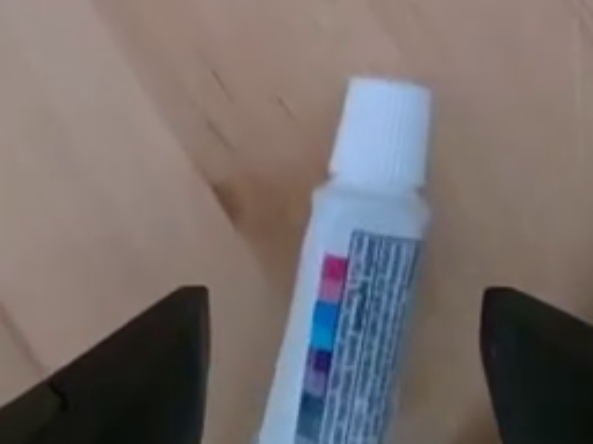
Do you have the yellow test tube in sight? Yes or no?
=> no
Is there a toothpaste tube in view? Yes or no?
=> yes
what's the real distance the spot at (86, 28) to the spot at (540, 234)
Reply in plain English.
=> The spot at (540, 234) lies at a distance from the spot at (86, 28) of about 98 mm.
